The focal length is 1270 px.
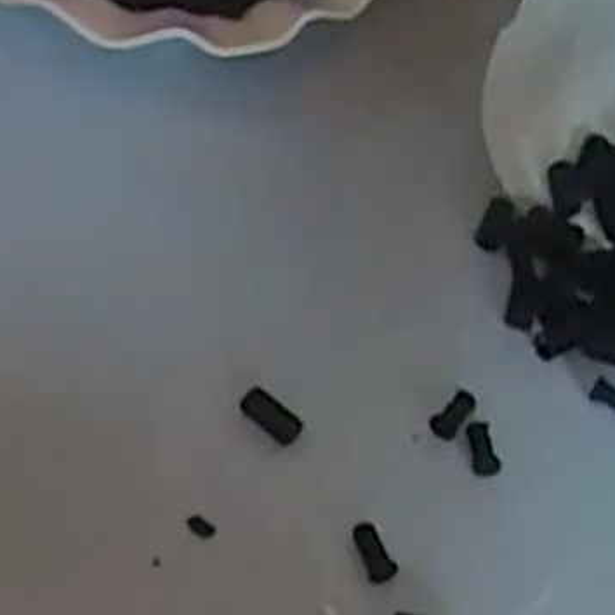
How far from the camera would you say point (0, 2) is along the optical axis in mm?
444

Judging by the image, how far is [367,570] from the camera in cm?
34.3

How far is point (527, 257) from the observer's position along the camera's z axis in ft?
1.349

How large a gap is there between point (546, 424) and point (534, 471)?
0.058 ft

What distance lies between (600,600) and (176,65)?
224 mm

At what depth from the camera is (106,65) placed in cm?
43.7

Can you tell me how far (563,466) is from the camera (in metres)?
0.374

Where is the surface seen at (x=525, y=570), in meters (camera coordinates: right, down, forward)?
(0.060, 0.072, 0.351)

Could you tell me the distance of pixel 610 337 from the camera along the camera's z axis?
396 mm

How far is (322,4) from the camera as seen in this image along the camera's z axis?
18.13 inches

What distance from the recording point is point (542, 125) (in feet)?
1.411

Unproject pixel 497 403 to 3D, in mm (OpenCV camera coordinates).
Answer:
(57, 29, 381)

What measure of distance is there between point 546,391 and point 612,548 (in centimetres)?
5.3

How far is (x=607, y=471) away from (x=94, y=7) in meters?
0.248

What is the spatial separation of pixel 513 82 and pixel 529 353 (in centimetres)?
8.9

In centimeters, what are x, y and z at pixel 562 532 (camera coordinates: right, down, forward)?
(7.2, 6.3, 36.0)

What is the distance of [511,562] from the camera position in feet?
1.158
